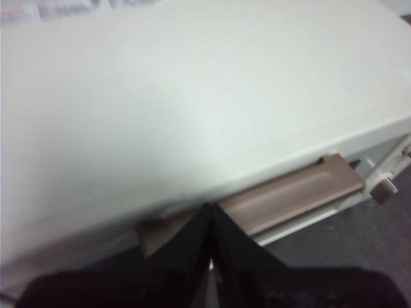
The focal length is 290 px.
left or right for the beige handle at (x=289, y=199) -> right
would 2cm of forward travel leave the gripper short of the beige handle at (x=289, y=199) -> yes
